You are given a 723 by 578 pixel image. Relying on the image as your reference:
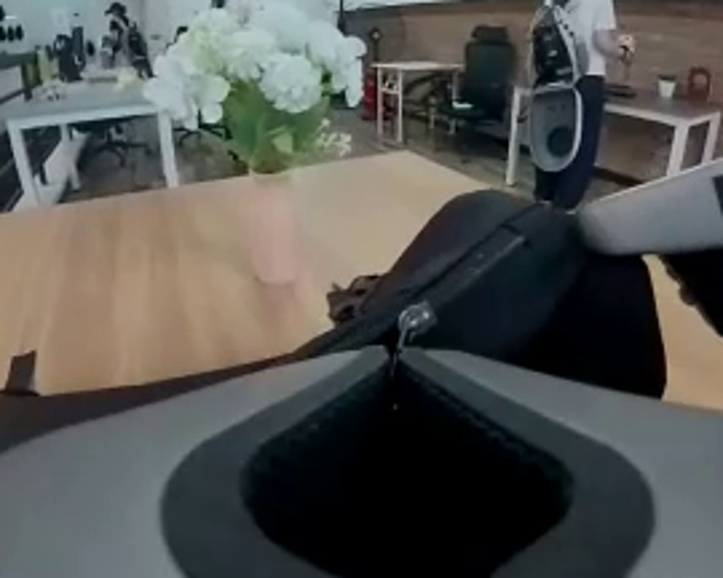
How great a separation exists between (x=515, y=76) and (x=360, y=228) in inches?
122.34

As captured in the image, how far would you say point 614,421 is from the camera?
0.224 feet

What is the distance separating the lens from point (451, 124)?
3511mm

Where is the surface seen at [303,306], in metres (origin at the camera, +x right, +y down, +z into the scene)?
(-0.058, 0.019, 0.423)

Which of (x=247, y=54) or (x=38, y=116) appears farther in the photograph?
(x=38, y=116)

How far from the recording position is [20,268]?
0.45 meters

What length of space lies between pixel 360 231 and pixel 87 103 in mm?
2040

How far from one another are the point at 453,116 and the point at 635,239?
3581mm

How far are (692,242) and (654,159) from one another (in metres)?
2.98

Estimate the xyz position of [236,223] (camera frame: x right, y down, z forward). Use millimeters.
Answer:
(-181, -89, 574)

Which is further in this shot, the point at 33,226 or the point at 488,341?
the point at 33,226

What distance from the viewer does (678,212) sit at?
0.12 meters

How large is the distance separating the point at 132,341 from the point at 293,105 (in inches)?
10.57

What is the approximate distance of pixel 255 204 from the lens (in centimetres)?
41.2

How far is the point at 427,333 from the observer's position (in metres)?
0.14

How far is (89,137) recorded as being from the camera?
315.8 cm

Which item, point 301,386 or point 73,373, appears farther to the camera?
point 73,373

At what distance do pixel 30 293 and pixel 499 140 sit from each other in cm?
360.1

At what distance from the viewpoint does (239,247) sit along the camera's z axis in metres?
0.52

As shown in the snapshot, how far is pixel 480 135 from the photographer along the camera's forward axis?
346.9 cm

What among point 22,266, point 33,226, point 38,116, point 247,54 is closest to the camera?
point 247,54

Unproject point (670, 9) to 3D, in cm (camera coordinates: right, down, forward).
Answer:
(202.0, -163.8, 173.1)

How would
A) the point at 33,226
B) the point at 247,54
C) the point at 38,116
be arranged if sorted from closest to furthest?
the point at 247,54, the point at 33,226, the point at 38,116
